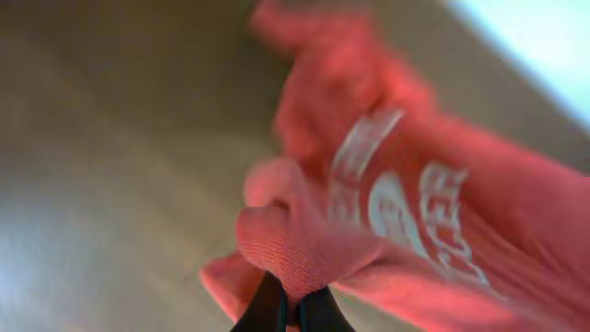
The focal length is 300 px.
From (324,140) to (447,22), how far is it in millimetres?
257

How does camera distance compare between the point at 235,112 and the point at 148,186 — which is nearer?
the point at 148,186

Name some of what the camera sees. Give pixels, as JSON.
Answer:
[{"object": "shirt", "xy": [387, 212]}]

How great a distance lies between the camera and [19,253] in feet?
0.889

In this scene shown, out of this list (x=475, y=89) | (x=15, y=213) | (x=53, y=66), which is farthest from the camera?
(x=475, y=89)

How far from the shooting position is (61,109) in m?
0.294

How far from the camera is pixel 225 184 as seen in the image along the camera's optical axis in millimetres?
318

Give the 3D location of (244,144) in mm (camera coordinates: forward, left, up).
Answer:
(328, 56, 24)

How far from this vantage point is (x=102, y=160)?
11.64 inches

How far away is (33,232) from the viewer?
27.5cm

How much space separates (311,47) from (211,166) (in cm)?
18.2

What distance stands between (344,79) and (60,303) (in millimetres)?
367

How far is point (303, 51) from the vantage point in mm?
355

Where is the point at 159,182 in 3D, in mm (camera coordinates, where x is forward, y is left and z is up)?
(304, 140, -16)

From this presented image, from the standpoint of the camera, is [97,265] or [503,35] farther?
[503,35]

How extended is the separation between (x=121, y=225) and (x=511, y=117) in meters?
0.502

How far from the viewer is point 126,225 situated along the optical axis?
0.959 feet

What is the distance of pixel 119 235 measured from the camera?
290 millimetres
